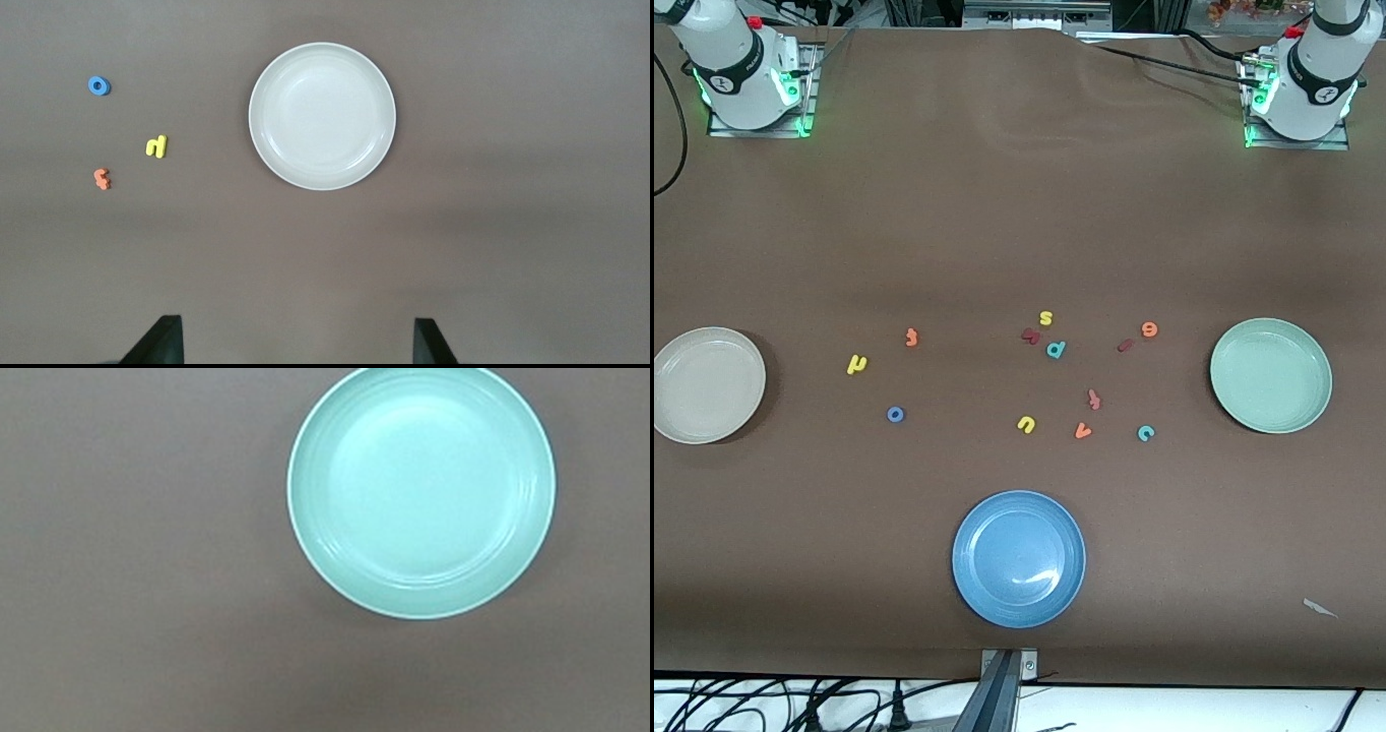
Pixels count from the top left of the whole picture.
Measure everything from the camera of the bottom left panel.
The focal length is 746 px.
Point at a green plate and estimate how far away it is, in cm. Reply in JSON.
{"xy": [422, 487], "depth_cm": 56.6}
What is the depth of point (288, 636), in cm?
58.5
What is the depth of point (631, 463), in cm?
56.7
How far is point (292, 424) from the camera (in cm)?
57.0
